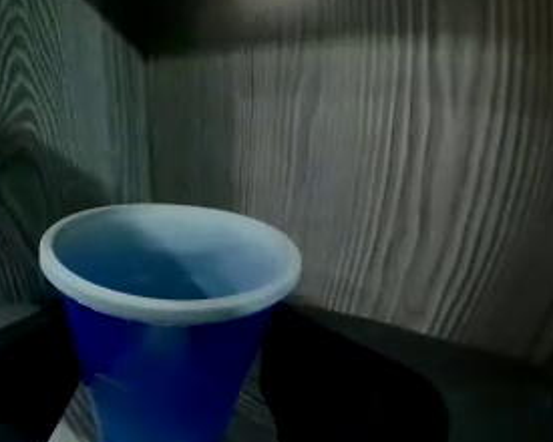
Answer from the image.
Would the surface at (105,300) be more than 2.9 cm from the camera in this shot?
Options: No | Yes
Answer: Yes
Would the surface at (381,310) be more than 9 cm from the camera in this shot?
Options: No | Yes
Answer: Yes
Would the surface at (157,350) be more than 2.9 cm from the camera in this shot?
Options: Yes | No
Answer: Yes
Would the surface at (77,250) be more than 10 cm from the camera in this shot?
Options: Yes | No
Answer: No
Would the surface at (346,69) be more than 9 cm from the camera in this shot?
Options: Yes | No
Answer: Yes
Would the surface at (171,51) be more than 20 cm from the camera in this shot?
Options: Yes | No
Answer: No
